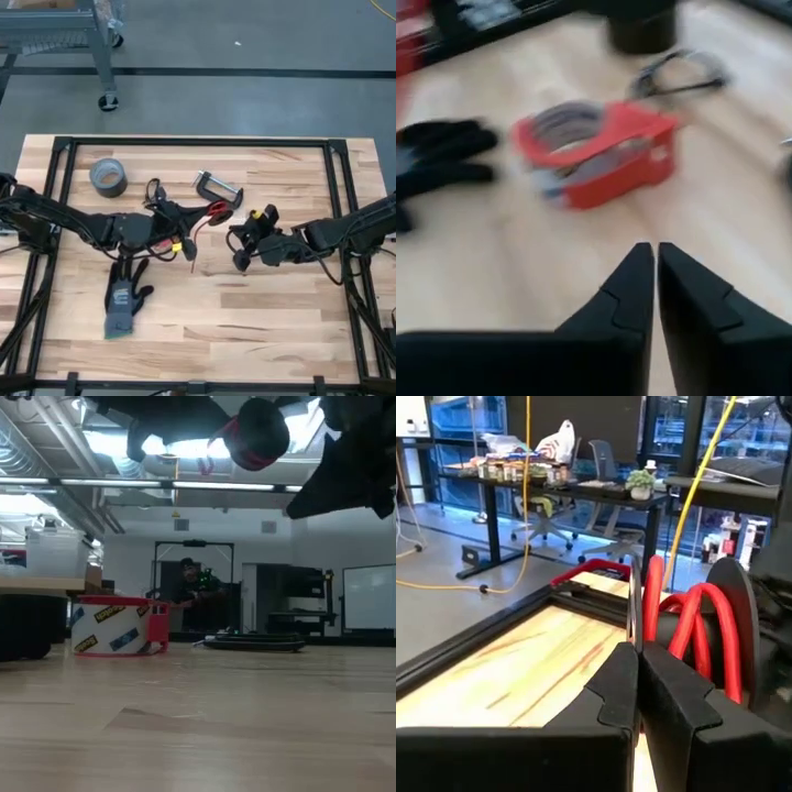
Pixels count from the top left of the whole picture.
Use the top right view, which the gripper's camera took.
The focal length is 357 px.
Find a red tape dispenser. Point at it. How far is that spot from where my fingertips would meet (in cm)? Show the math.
Where the fingertips would meet: pixel (657, 255), depth ~ 10.9 cm
Red tape dispenser: pixel (597, 149), depth ~ 27.1 cm
Forward = object depth - fingertip depth = 27.1 - 10.9 = 16.2 cm
Right of the fingertips ~ -3.0 cm
Down from the fingertips ~ -5.3 cm
Straight-line distance = sqrt(forward**2 + right**2 + down**2) = sqrt(16.2**2 + (-3.0)**2 + (-5.3)**2) = 17.3 cm
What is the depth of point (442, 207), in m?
0.329
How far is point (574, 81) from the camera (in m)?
0.437
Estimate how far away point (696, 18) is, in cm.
50.4
